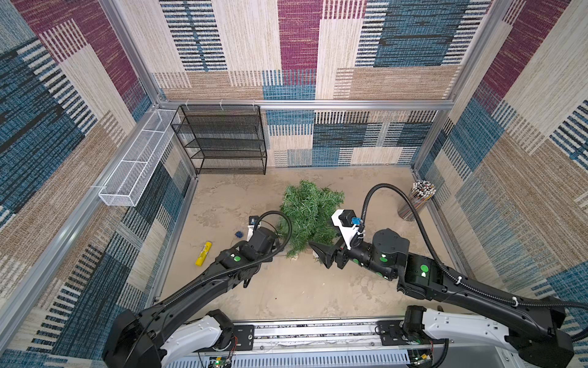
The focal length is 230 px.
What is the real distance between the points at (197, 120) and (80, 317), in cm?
78.8
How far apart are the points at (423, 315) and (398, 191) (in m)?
0.377
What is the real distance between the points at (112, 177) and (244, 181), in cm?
57.7
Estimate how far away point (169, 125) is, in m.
0.863
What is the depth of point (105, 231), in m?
0.692
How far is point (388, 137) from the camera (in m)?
1.141
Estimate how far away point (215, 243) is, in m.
0.971
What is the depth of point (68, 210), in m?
0.582
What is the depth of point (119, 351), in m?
0.424
